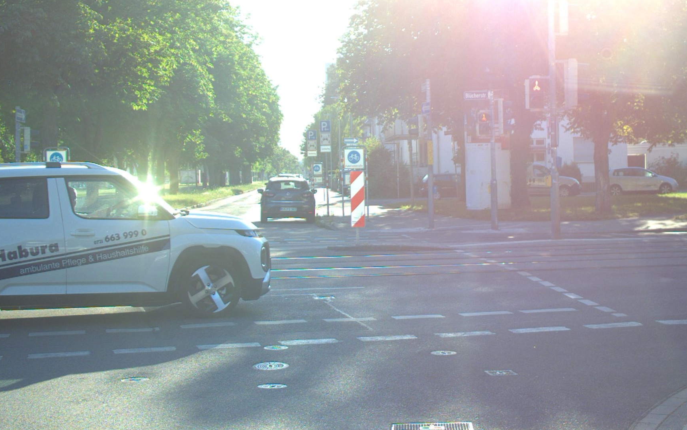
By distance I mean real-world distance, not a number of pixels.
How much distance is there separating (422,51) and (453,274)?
28679 mm

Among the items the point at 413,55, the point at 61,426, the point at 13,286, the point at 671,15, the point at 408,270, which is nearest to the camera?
the point at 61,426

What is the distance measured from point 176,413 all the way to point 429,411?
1627 millimetres

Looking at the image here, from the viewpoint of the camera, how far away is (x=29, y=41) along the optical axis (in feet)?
119

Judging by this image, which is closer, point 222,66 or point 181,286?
point 181,286

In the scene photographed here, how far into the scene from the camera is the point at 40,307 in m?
13.3

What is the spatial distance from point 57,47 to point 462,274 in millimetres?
23647

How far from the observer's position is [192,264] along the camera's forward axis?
1353cm

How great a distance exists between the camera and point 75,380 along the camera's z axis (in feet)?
33.4

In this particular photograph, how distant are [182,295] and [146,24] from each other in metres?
32.4

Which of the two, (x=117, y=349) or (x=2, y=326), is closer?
(x=117, y=349)

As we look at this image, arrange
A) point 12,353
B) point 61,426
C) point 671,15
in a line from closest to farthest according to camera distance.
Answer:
point 61,426 → point 12,353 → point 671,15

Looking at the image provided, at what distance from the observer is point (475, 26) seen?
118 ft

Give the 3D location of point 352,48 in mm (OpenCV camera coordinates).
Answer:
(342, -6657, 55009)

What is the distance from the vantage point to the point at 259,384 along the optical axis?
989cm

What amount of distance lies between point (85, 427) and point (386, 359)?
3211mm

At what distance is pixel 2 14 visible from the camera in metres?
35.8

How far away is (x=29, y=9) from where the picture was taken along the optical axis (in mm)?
36302

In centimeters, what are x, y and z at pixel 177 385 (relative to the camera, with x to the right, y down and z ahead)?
(-121, 123, 996)

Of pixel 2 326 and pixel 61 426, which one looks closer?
pixel 61 426

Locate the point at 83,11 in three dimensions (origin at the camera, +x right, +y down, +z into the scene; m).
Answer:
(-7.25, -5.63, 38.11)

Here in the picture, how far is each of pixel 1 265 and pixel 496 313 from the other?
492 cm

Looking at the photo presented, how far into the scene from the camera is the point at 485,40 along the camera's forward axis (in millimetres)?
37045
